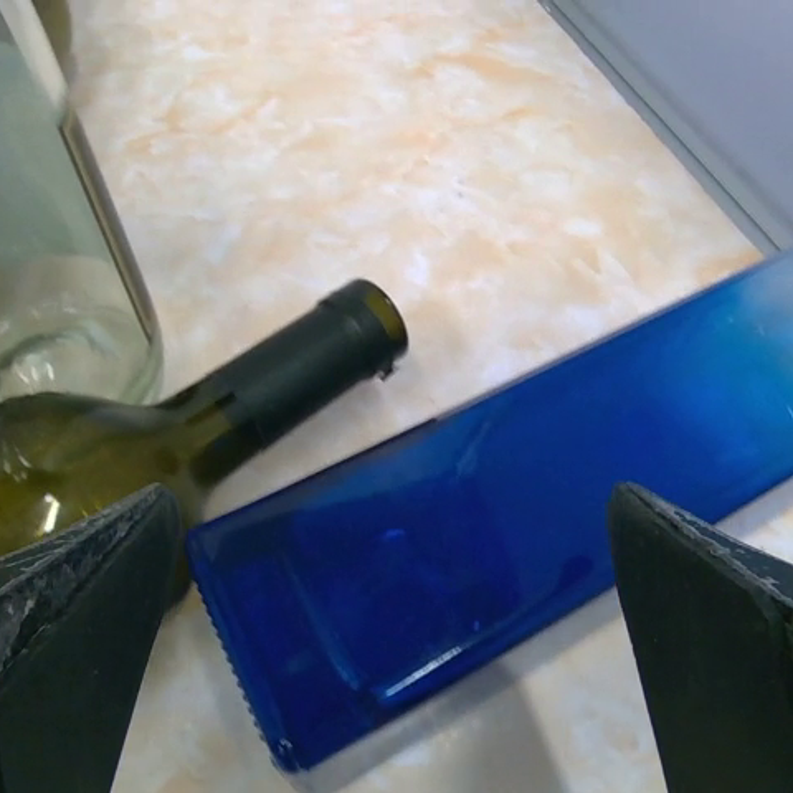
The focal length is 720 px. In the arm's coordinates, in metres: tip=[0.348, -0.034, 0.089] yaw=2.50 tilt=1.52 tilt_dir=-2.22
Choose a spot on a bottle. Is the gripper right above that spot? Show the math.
Bottle: at (45, 455)
Spot straight below the gripper: (395, 546)
Error right in the picture ~ -0.083 m
Error up in the picture ~ 0.019 m
Picture right, in the arm's axes = (cos(yaw), sin(yaw)) = (cos(2.50), sin(2.50)) = (-0.801, 0.598)
Picture up, in the arm's axes = (-sin(yaw), cos(yaw)) = (-0.598, -0.801)
Move = error right * picture right + error up * picture up = -0.083 * (-0.801, 0.598) + 0.019 * (-0.598, -0.801) = (0.055, -0.065) m
New position = tip + move = (0.348, -0.034) + (0.055, -0.065) = (0.403, -0.099) m
Length of the move = sqrt(0.055**2 + (-0.065)**2) = 0.085 m
Lined up (within 0.02 m)? 0.085 >= 0.02, so no
